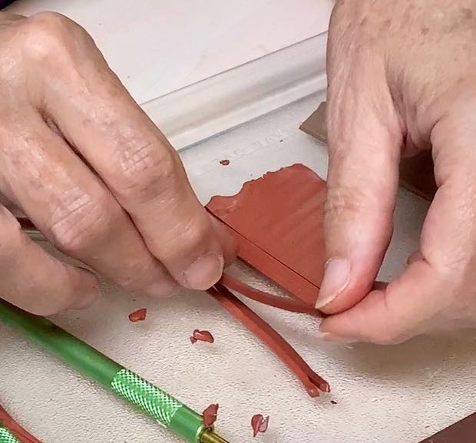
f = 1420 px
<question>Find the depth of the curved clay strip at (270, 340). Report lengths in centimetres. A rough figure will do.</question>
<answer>43 cm</answer>
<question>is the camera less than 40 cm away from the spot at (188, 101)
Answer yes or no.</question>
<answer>No</answer>
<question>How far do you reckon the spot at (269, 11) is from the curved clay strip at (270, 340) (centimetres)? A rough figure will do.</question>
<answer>20 cm</answer>
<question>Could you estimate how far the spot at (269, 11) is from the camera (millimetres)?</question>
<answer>593 mm</answer>
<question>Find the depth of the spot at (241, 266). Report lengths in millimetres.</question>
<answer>463 mm</answer>
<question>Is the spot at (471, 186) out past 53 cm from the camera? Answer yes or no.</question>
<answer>No</answer>
